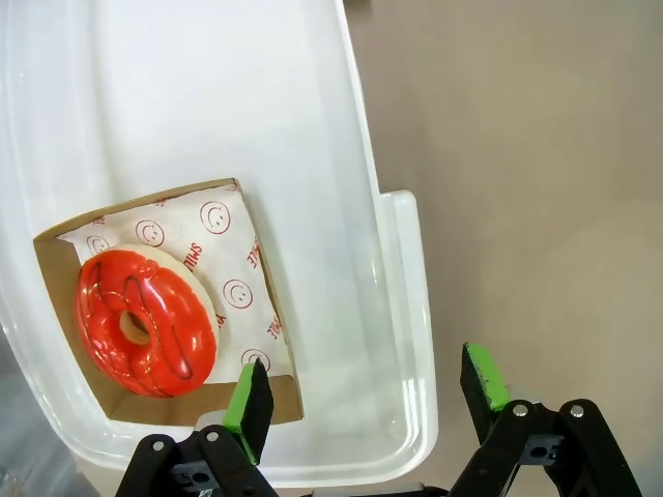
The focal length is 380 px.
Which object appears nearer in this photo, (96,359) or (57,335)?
(96,359)

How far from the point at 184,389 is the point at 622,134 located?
29.3 cm

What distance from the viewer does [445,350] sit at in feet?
0.686

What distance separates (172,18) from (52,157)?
116 millimetres

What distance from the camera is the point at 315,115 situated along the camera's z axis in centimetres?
17.3

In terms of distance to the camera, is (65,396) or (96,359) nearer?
(96,359)

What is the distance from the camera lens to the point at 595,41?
0.154 m

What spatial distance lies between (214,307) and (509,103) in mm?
193

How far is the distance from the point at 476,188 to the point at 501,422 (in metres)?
0.128

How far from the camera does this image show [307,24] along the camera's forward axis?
160 millimetres

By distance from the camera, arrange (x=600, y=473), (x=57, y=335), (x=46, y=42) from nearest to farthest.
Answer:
1. (x=600, y=473)
2. (x=46, y=42)
3. (x=57, y=335)

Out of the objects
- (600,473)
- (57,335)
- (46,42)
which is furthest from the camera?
(57,335)

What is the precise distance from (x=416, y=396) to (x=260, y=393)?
10.1 cm

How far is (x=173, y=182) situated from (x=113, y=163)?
0.138 feet

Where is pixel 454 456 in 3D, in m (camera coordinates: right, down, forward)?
(0.088, 0.145, 0.232)

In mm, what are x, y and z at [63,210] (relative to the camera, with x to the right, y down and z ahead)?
(-169, -27, 195)

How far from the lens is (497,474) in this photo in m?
0.069

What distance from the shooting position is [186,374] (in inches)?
7.13

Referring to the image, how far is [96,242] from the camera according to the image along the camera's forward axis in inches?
7.64

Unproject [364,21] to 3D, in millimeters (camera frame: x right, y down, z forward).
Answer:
(17, -117, 164)

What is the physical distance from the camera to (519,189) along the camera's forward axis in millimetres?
182

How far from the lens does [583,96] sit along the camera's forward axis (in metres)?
0.165

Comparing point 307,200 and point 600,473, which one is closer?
point 600,473
